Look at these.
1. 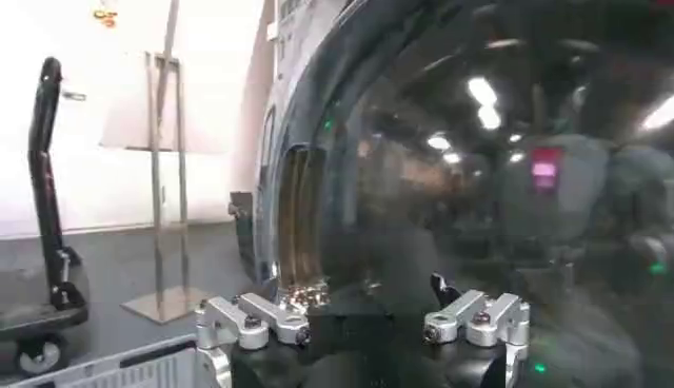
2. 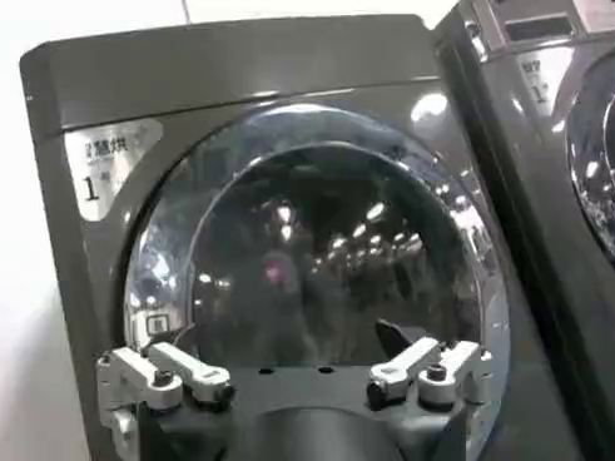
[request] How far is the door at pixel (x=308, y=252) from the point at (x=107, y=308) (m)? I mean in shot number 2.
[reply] 0.29 metres or so.
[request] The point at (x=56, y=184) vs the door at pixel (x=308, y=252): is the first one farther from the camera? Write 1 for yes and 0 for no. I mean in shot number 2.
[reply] 0
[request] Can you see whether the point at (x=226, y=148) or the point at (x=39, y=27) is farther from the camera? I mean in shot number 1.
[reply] The point at (x=39, y=27) is deeper.
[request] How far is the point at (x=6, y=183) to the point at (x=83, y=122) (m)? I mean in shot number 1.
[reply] approx 0.65 metres
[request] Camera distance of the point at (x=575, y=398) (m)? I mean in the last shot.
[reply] Estimated at 0.73 metres.
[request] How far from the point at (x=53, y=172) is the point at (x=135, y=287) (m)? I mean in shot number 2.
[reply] They're about 0.19 metres apart.
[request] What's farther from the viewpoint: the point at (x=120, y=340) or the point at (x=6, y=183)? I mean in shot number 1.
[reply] The point at (x=6, y=183), by depth.
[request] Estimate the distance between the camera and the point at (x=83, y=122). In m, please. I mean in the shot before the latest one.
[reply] It's 2.69 metres away.
